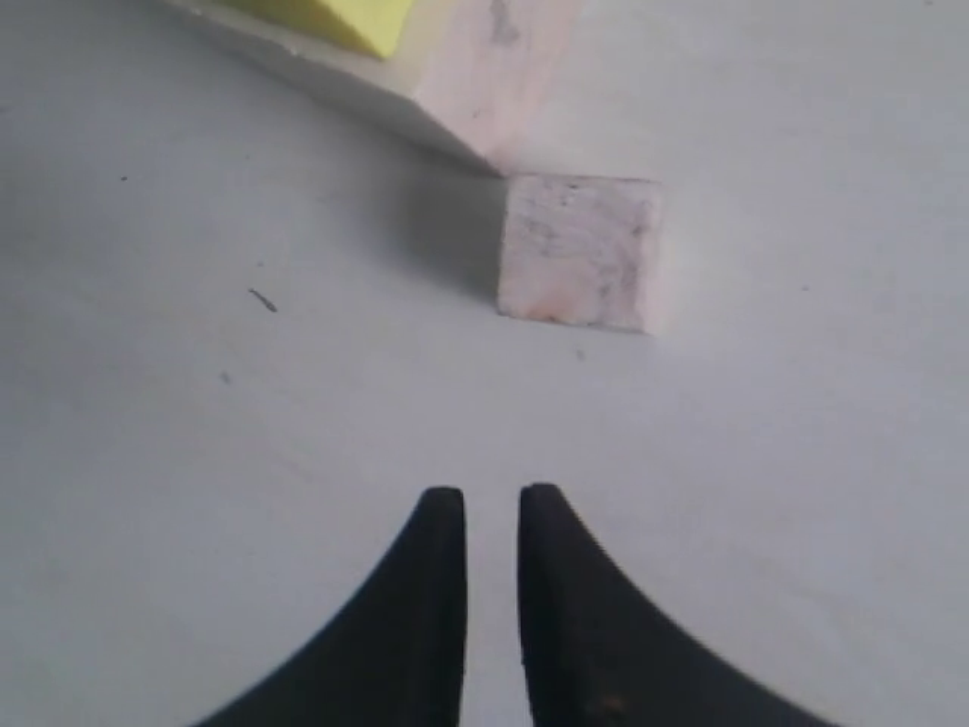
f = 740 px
distance camera the smallest cube
Give it in meters. No need to be exact. -> 0.20m
Gripper vs the smallest cube in the camera picture: move up or move down to point straight at it? -> up
Left of the end effector or right of it, where's the smallest cube? -> right
